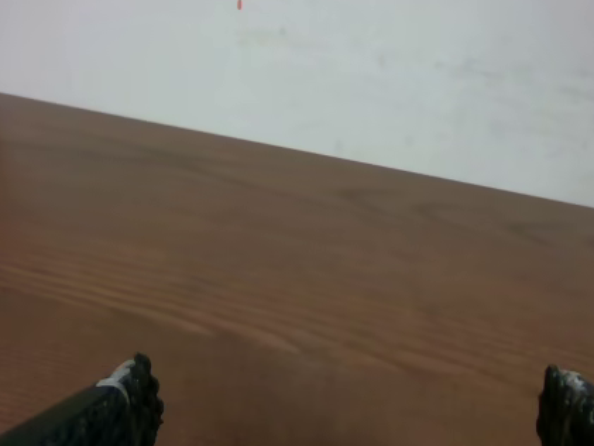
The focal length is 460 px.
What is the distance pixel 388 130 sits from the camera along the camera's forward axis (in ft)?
1.92

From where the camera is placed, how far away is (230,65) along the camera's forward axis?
59.2cm

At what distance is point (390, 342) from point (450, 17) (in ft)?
1.25

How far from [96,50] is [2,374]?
0.46 meters

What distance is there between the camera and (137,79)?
62.9 centimetres

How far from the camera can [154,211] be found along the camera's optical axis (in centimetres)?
46.0

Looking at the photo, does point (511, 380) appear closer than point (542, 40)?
Yes

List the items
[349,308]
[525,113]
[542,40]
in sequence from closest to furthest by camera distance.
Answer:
[349,308] → [542,40] → [525,113]

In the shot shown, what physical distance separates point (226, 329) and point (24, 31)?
1.731 feet

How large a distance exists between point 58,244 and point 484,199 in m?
0.46

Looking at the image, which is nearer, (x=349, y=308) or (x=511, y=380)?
(x=511, y=380)

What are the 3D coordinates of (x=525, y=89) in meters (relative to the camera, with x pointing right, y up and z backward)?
(0.274, 0.161, -0.523)

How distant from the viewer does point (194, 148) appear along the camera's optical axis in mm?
595

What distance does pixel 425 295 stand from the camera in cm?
38.3

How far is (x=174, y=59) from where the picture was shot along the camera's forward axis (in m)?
0.60

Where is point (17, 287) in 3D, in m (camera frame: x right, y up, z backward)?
(-0.199, -0.047, -0.354)

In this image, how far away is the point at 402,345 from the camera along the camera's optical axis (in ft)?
1.09

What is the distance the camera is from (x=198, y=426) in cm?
26.7

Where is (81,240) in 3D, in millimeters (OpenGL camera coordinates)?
(-180, -15, -410)

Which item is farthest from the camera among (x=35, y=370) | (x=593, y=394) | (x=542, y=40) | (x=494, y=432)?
(x=542, y=40)

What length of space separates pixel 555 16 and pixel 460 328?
375 millimetres

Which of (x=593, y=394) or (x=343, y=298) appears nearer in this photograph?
(x=593, y=394)

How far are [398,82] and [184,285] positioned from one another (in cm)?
35.6
